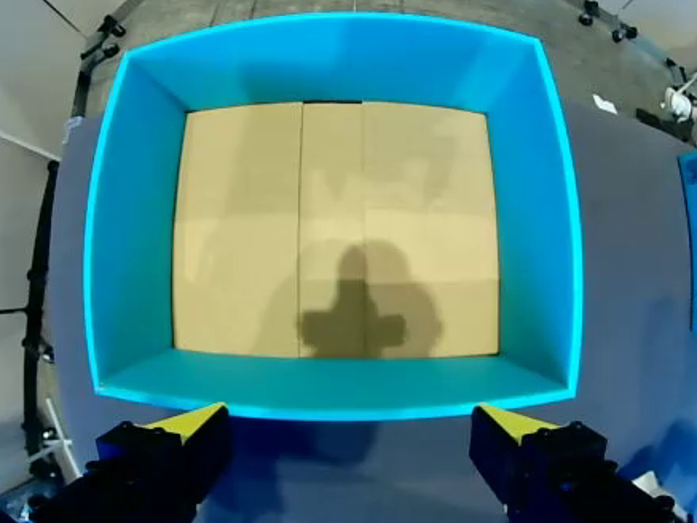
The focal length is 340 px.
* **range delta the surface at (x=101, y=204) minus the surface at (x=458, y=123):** -13.0 centimeters
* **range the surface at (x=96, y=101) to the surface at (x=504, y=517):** 202.9 centimeters
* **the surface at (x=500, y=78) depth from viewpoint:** 27.8 centimeters
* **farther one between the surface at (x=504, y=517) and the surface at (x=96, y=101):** the surface at (x=96, y=101)
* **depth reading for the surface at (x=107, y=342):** 21.9 centimeters
